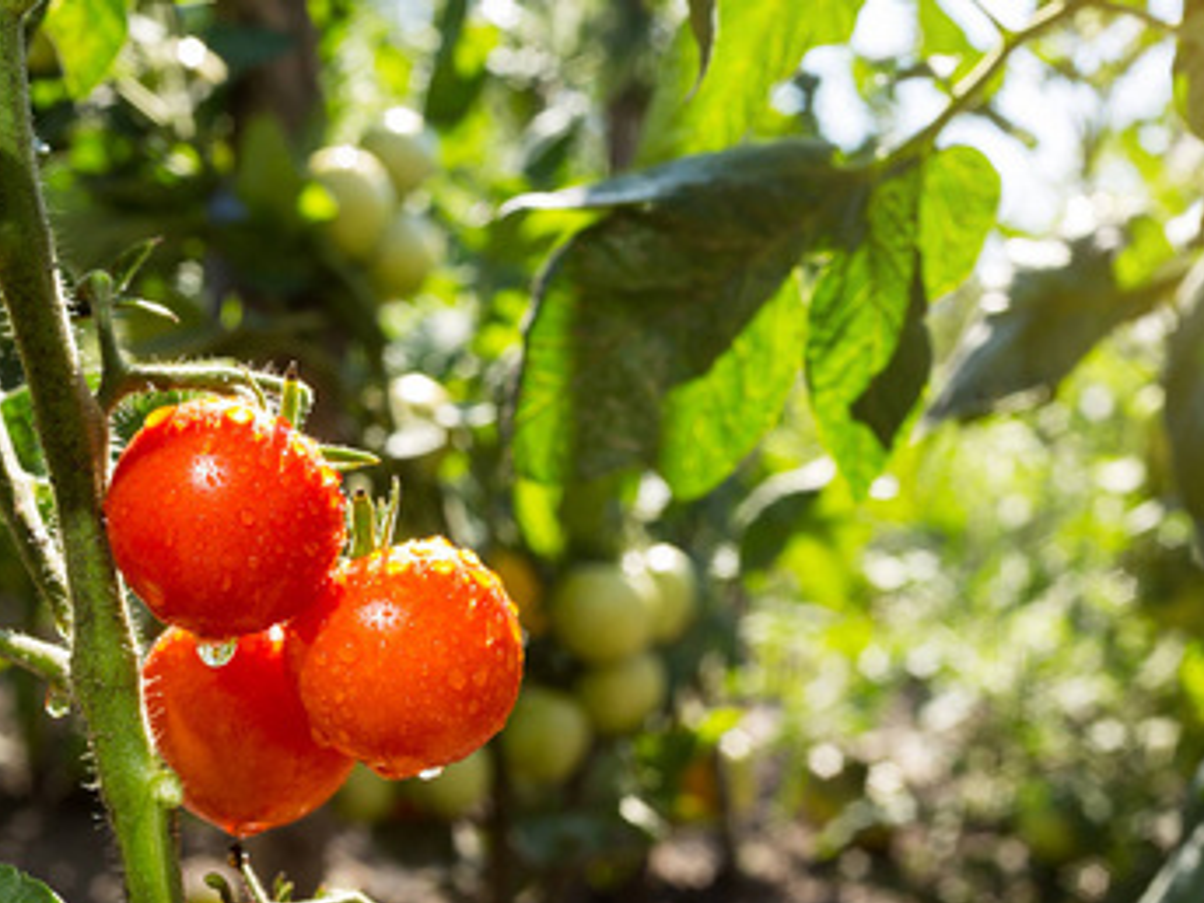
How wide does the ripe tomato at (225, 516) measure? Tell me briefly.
Looks like 52 mm.
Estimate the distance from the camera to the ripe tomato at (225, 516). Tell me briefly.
That's 547 mm.
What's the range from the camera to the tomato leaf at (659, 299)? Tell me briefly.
Roughly 705 mm from the viewpoint.
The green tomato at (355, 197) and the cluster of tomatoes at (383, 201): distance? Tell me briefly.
About 20 mm, straight-line.
